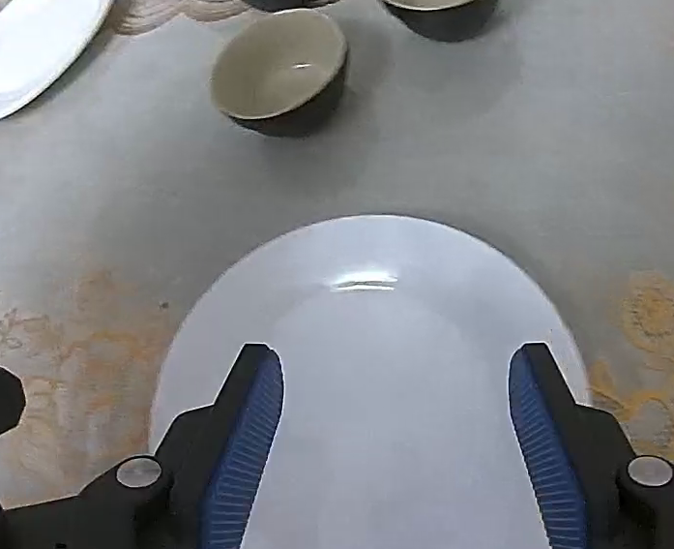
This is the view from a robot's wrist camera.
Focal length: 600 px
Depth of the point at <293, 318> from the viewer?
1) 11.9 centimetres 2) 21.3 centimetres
2

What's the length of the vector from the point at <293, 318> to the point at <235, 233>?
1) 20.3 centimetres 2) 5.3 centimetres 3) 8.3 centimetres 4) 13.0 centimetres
2

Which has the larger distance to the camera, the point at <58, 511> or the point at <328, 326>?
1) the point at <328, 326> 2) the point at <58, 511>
1

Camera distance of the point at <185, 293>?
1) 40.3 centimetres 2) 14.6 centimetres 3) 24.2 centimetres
3

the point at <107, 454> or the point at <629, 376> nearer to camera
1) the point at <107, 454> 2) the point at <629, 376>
2

